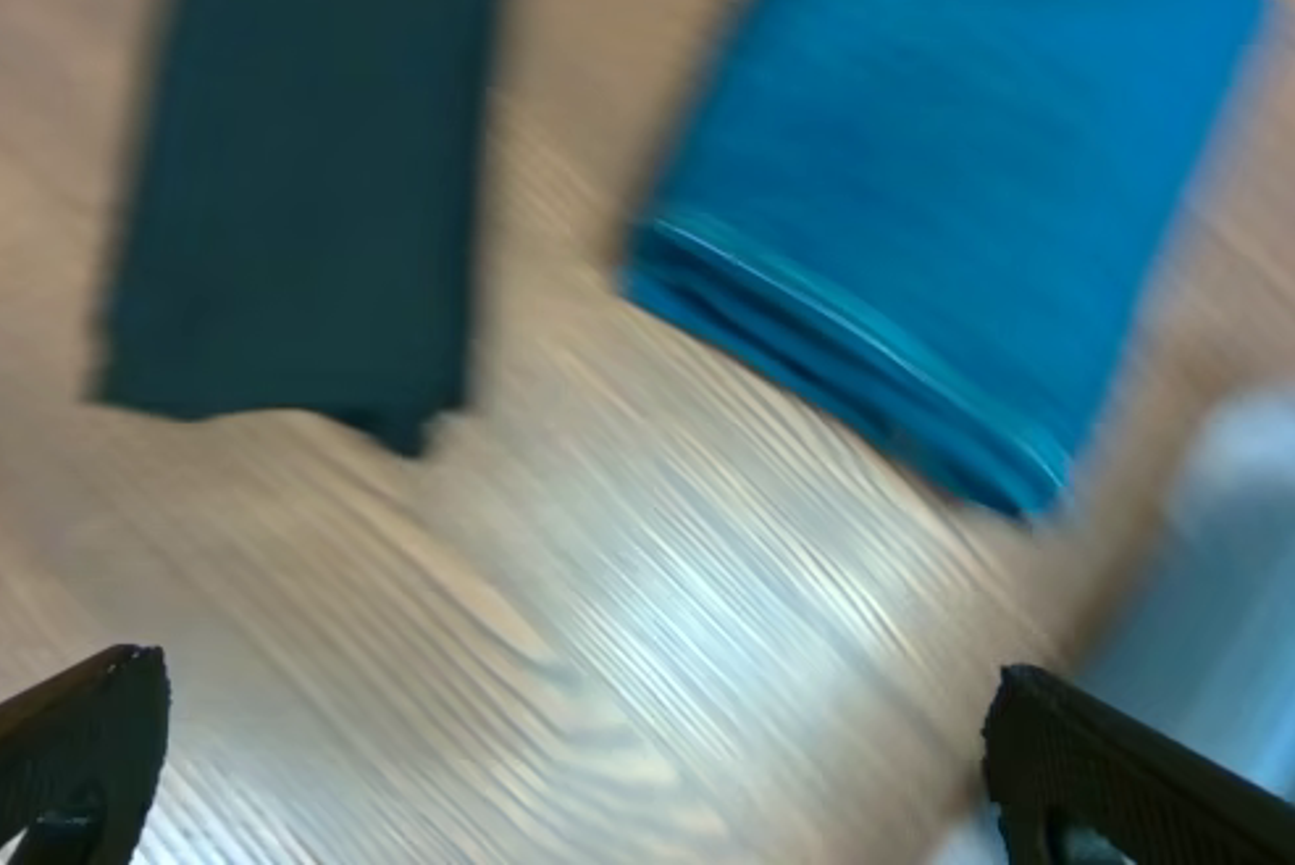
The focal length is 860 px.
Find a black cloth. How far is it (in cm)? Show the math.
Pixel: (287, 303)
Endpoints: (140, 156), (477, 189)
Size in the image = √((477 − 140)² + (189 − 156)²) = 339 px
Actual size ≈ 13.4 cm
Distance = focal length × actual size / size in the image = 860 × 13.4 / 339 = 34.0 cm
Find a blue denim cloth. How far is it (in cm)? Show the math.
Pixel: (912, 211)
Endpoints: (730, 44), (1159, 242)
Size in the image = √((1159 − 730)² + (242 − 44)²) = 472 px
Actual size ≈ 20.1 cm
Distance = focal length × actual size / size in the image = 860 × 20.1 / 472 = 36.6 cm
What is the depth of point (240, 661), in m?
0.34
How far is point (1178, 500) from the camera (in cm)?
39.2
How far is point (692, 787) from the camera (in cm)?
34.7
